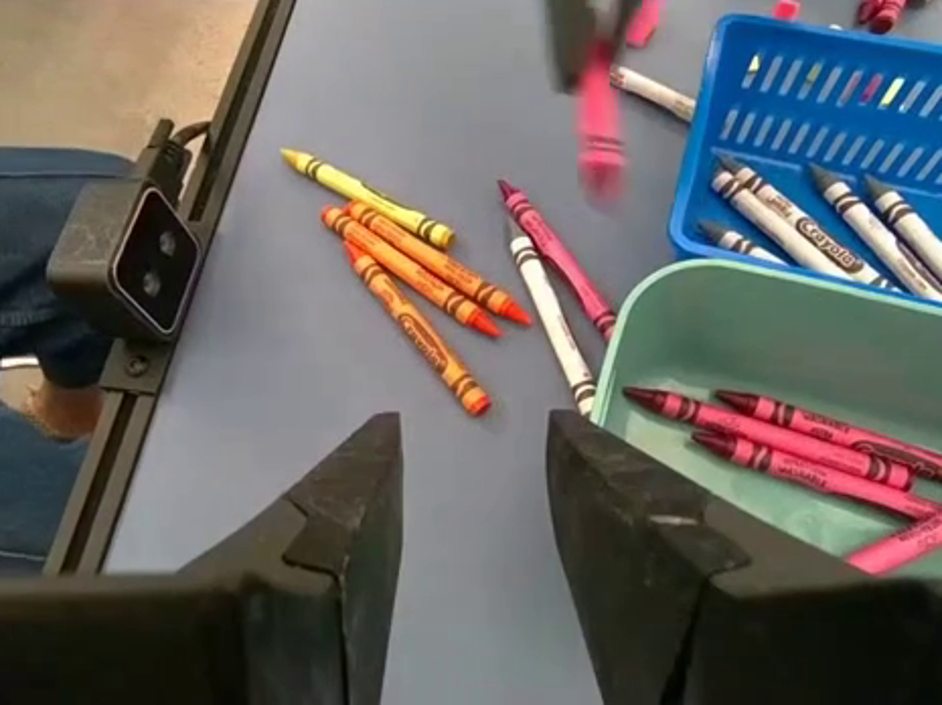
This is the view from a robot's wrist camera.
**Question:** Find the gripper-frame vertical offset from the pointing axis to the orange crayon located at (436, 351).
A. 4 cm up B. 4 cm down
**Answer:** B.

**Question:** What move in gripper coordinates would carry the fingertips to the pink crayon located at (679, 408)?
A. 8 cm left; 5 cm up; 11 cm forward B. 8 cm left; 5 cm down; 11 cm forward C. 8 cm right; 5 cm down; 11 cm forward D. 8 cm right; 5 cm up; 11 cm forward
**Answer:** C.

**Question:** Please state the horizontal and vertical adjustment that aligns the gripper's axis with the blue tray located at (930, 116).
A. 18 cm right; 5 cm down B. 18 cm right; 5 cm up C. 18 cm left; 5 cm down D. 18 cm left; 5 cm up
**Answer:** B.

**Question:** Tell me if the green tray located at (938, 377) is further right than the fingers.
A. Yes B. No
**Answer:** A.

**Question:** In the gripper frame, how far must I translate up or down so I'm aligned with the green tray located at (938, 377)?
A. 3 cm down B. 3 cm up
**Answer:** A.

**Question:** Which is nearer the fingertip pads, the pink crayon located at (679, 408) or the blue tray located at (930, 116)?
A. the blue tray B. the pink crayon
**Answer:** B.

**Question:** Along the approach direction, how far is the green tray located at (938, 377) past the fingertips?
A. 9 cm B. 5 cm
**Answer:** A.

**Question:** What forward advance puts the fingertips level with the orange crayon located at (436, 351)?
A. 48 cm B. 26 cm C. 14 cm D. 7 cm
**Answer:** C.

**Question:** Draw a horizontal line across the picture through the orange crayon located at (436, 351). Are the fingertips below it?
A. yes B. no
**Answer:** A.

